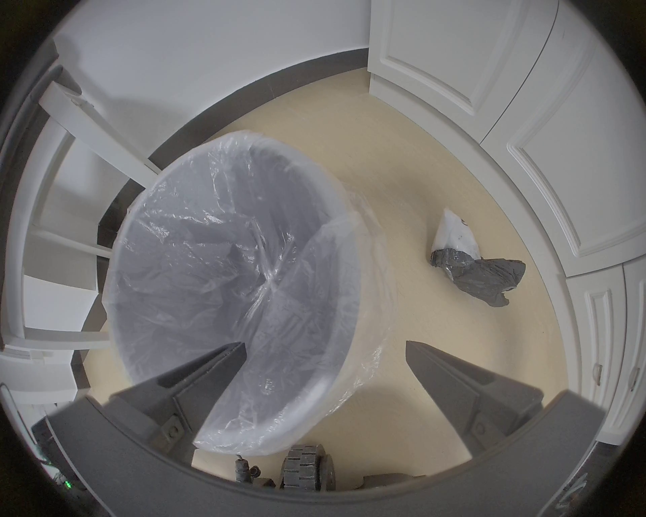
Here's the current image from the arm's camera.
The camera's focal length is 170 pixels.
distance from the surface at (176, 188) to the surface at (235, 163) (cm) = 7.1
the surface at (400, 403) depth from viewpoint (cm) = 26.3
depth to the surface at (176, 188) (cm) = 12.7
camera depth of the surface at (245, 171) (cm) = 12.2
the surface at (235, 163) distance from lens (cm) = 11.8
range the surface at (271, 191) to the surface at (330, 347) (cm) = 11.5
